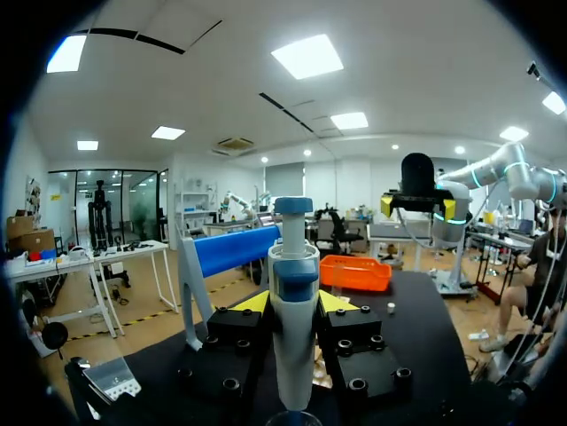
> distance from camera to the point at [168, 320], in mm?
Depth: 1381 mm.
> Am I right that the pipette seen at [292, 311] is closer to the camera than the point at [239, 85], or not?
yes
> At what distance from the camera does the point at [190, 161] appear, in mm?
Approximately 4339 mm.
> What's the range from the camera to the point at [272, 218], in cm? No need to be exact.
The camera is 272 cm from the point at [272, 218].
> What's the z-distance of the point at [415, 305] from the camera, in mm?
Roughly 490 mm.
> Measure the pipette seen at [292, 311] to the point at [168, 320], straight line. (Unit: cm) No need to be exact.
Somewhere around 202 cm.
